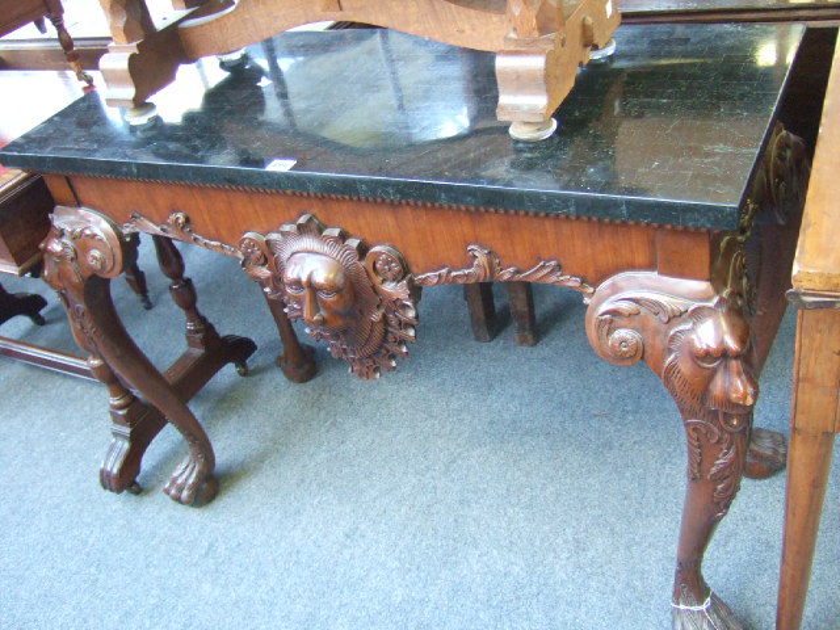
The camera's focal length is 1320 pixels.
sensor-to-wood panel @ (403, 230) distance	2.17 m
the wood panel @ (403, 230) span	1.04 m
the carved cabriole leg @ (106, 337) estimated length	0.66 m
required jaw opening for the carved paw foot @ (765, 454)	0.10 m
